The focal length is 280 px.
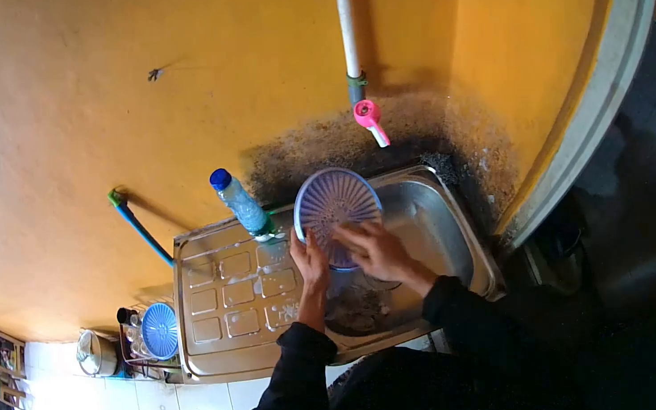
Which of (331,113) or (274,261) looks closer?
(331,113)

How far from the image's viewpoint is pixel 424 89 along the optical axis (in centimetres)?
51.0

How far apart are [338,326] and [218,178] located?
15.84 inches

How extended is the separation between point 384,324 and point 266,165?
44.1 cm

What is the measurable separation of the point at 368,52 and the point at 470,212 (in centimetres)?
40.9

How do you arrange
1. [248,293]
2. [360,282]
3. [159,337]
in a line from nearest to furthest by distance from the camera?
[248,293] < [360,282] < [159,337]

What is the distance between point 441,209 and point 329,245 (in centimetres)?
31.0

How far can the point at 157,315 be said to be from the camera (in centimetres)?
77.7

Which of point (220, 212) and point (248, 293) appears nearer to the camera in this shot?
point (248, 293)

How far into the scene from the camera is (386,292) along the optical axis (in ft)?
2.05

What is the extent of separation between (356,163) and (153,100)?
0.46 meters

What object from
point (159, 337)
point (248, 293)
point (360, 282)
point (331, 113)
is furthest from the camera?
point (159, 337)

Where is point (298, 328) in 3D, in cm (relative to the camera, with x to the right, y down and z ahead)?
(-4.8, 19.6, 40.5)

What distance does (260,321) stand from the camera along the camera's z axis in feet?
1.76

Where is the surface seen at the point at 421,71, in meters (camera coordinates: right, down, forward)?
(0.183, -0.263, 0.475)

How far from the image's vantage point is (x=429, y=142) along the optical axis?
2.099 feet

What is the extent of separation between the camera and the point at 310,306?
0.43 meters

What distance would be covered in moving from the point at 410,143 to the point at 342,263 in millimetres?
326

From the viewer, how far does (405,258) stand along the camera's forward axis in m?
0.43

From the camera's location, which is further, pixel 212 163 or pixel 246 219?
pixel 246 219

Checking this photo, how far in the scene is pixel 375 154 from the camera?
0.63 metres

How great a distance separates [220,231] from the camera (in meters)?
0.71

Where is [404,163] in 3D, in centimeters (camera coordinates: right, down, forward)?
(19.2, -10.6, 67.2)
